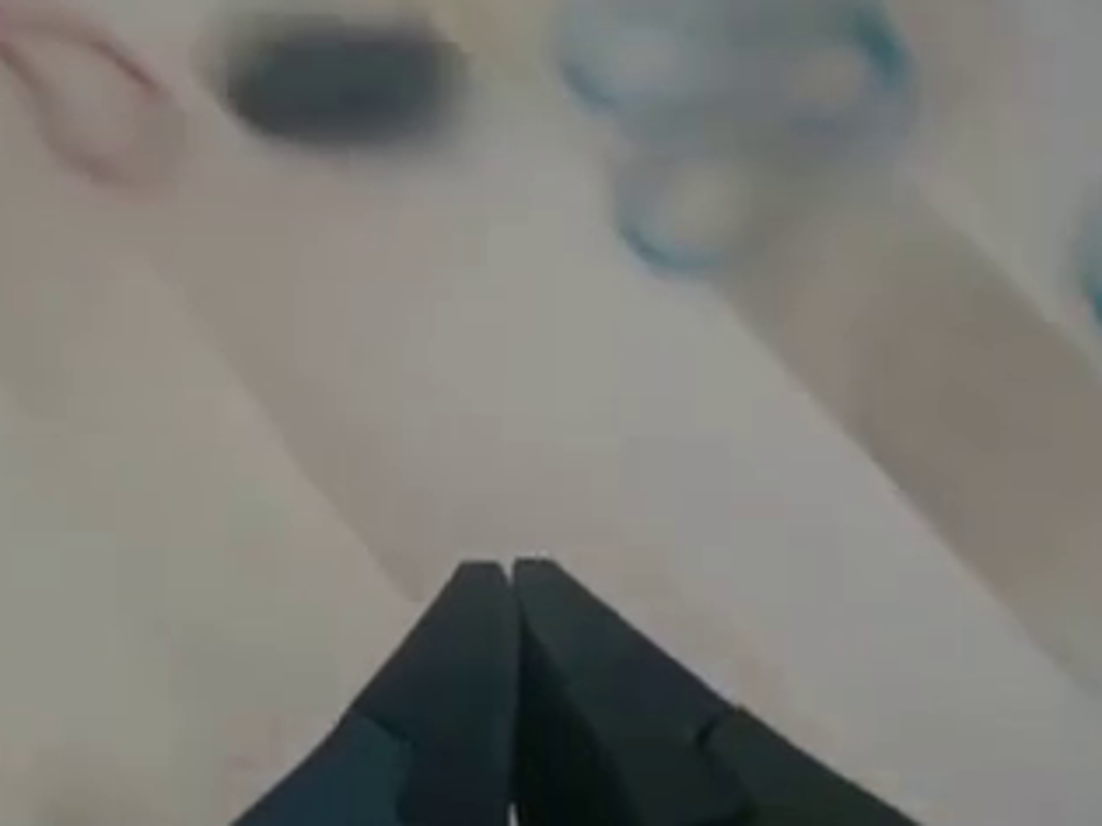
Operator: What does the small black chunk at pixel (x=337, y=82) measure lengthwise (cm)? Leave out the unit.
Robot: 5.7
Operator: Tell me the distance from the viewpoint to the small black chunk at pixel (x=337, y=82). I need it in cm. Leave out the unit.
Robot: 27.3
